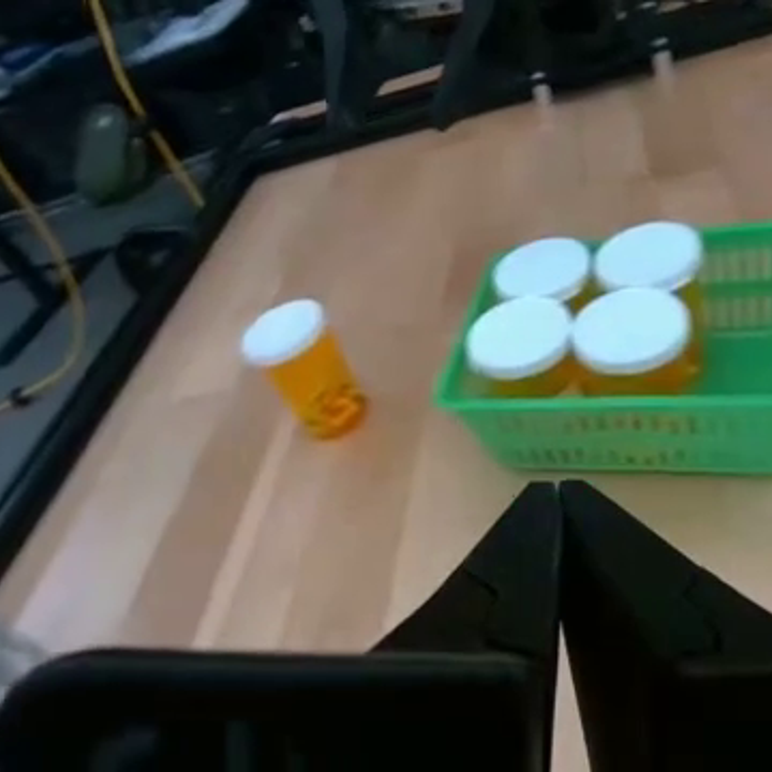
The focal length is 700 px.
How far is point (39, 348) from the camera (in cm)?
251.1
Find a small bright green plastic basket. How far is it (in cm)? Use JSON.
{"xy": [723, 429], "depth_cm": 26.0}
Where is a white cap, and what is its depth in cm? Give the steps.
Position in the image: (631, 329)
Endpoints: (573, 331), (691, 331)
Size in pixels = 691 - 573 = 118 px
Real size ≈ 4.5 cm
Distance from the camera = focal length · real size / size in pixels = 700 · 4.5 / 118 = 26.7 cm
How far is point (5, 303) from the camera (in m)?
2.924
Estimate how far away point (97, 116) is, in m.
3.164
